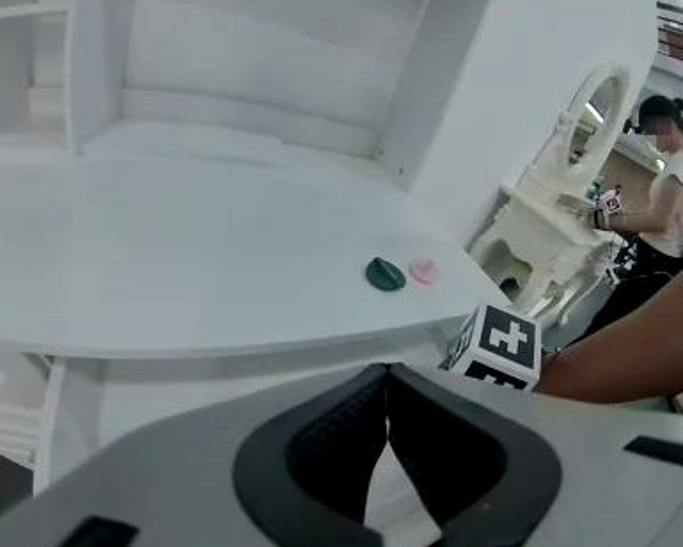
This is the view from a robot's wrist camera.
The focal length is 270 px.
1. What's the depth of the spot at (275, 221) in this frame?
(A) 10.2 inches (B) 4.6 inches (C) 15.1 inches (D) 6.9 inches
(C) 15.1 inches
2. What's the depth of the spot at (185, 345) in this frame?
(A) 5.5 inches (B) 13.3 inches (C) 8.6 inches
(C) 8.6 inches
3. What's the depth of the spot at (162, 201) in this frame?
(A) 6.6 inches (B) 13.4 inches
(B) 13.4 inches
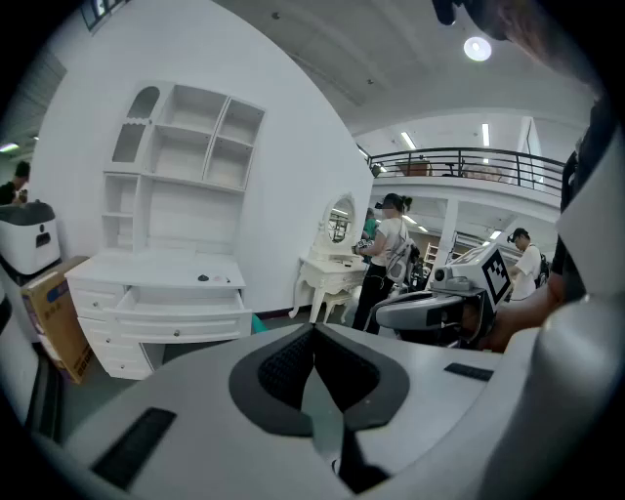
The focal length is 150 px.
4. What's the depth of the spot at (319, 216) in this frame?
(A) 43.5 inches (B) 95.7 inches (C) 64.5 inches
(C) 64.5 inches
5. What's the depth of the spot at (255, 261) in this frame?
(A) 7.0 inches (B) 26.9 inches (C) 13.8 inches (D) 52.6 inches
(D) 52.6 inches
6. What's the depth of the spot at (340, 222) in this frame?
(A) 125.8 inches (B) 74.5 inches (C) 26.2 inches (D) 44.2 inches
(B) 74.5 inches
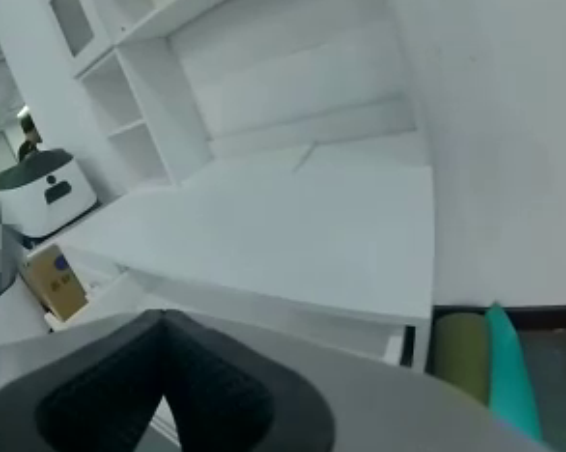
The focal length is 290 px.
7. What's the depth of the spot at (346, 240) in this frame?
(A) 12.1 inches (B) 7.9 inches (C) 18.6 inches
(C) 18.6 inches
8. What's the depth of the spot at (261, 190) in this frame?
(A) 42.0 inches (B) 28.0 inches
(B) 28.0 inches
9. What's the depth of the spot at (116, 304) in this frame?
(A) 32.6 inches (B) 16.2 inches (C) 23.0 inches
(C) 23.0 inches
